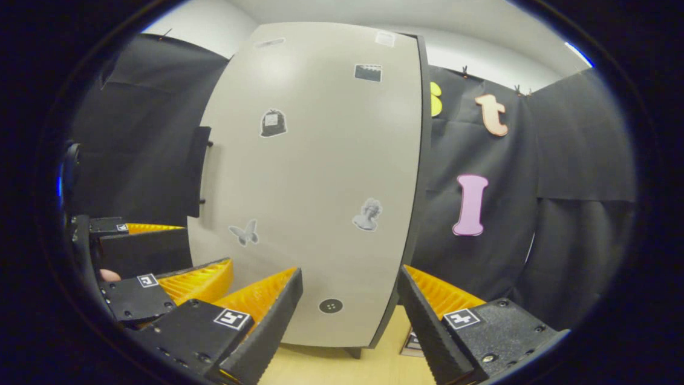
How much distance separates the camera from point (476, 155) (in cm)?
74.8

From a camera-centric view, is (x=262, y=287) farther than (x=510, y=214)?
No

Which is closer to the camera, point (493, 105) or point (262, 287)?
point (262, 287)

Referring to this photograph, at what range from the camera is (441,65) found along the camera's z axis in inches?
30.59

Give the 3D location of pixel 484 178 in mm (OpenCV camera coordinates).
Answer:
(673, -77, 735)

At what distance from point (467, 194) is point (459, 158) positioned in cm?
19.1

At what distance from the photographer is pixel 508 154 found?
69.3 cm

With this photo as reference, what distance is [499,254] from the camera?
695 mm

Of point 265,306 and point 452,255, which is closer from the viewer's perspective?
point 265,306

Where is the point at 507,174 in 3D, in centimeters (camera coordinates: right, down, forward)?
(81.8, -10.9, 69.7)

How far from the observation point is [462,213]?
2.497ft

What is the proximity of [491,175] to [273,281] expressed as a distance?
3.257 ft

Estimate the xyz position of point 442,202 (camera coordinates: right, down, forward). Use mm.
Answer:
(455, 50, 789)

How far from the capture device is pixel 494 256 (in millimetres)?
702

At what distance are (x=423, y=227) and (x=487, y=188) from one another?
38.8 cm

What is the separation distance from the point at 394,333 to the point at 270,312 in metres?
0.67

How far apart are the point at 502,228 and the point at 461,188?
0.34m

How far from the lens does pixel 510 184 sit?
69.1cm

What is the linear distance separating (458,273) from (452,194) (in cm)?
44.6

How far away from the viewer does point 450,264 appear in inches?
30.08

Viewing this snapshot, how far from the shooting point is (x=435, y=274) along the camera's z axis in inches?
30.64
